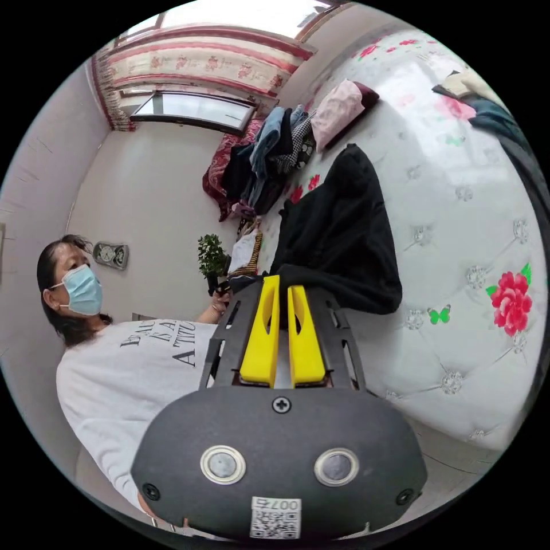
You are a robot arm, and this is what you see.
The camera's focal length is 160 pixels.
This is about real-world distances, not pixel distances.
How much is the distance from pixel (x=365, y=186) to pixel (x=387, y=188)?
50 mm
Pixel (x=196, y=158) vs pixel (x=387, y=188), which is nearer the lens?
Pixel (x=387, y=188)
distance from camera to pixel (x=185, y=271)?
1739 mm
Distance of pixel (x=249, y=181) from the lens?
971 mm
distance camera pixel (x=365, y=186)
291 mm
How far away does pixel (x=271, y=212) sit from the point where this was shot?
1060 mm
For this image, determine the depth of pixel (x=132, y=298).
1505 mm
